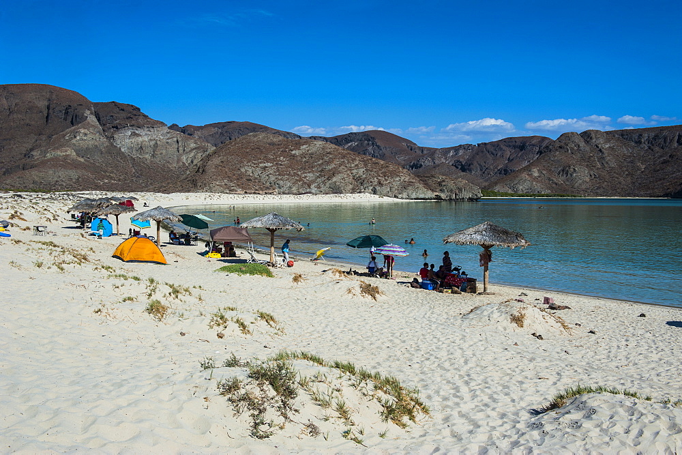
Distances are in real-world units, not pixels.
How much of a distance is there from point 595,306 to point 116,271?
15.0 meters

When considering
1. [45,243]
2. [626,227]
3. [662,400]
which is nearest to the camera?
[662,400]

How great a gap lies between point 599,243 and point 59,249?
33206 millimetres

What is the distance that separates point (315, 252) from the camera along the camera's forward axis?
26.6 meters

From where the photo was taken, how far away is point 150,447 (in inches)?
147

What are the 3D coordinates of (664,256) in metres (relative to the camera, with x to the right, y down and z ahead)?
(19.20, 1.74, 25.08)

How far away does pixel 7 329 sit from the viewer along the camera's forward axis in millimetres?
6324

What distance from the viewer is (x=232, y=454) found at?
3857mm

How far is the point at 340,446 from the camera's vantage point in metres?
4.30

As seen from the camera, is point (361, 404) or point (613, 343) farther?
point (613, 343)

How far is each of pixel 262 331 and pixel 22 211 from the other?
36775 millimetres

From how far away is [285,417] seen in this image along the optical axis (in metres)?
4.49

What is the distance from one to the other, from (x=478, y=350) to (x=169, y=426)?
6.24m

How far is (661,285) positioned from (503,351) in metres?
13.9

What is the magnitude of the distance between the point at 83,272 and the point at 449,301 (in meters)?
10.7

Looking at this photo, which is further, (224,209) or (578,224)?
(224,209)

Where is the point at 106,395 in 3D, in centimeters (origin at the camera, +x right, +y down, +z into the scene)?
(-253, 181, 457)

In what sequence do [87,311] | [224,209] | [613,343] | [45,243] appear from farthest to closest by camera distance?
[224,209] → [45,243] → [613,343] → [87,311]

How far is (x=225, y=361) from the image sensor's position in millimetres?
5852

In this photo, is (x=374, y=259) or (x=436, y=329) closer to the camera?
(x=436, y=329)

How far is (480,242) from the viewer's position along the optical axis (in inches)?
591

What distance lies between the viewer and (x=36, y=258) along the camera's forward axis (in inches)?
479

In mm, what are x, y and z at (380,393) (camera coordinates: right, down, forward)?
(494, 2096, 5324)
